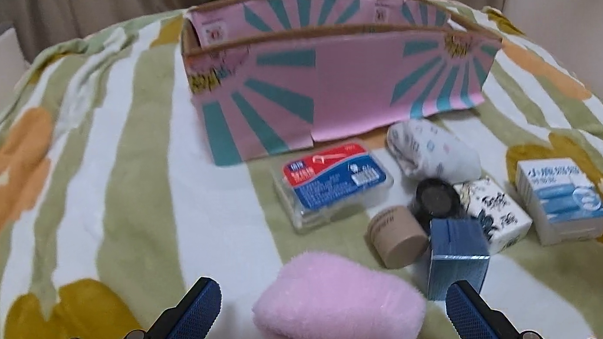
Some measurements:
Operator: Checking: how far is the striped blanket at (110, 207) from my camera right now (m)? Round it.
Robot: roughly 0.17 m
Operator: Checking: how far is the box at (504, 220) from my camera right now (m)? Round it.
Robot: roughly 0.16 m
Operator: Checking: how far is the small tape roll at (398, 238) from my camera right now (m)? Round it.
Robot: roughly 0.16 m
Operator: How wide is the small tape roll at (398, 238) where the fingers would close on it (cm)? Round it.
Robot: roughly 3 cm
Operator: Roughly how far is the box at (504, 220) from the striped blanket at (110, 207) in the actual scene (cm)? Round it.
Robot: roughly 31 cm
